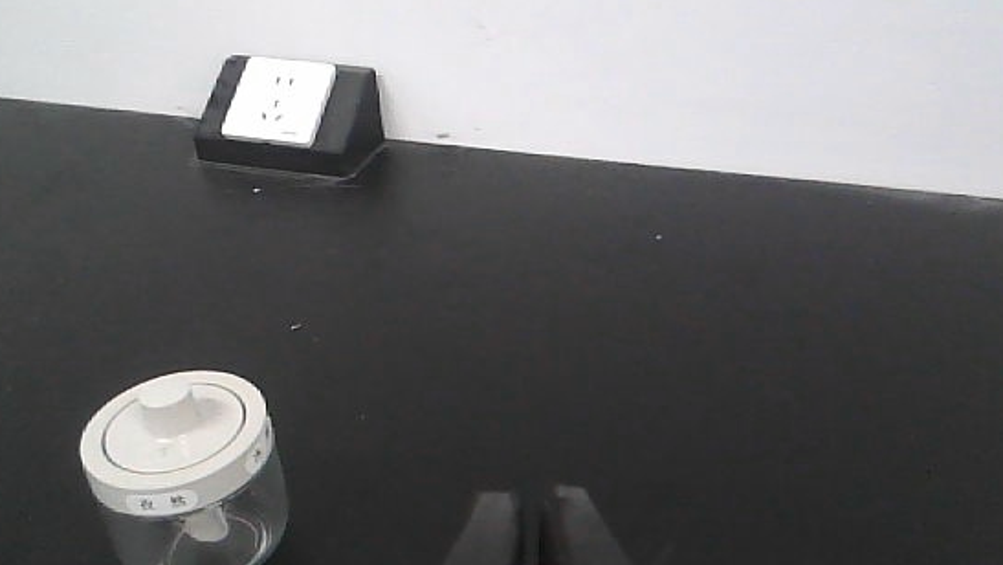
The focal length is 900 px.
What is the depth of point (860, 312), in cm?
63.3
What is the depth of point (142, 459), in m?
0.398
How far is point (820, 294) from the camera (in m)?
0.653
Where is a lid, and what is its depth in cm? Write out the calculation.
Location: (173, 444)
Edges: (155, 378), (198, 507)
Size in pixels = √((198 − 155)² + (507 − 378)²) = 136 px
Actual size ≈ 6.2 cm
Distance = focal length × actual size ÷ size in pixels = 900 × 6.2 ÷ 136 = 41.0 cm
